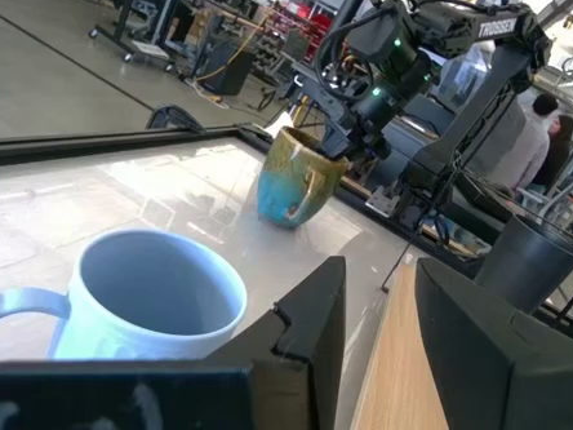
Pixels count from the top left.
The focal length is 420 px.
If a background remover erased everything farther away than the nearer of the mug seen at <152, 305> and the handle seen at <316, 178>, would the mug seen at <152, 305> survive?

Yes

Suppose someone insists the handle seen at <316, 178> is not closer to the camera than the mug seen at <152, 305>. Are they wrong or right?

Right

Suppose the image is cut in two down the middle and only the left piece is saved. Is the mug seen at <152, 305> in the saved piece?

Yes

